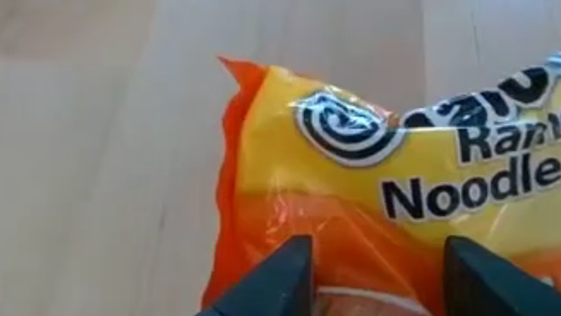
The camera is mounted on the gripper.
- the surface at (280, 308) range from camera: 7 centimetres
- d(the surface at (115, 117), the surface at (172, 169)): 3 centimetres
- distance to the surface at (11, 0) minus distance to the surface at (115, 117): 3 centimetres
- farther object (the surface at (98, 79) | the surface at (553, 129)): the surface at (98, 79)
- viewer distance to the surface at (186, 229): 15 centimetres
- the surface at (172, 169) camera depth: 16 centimetres
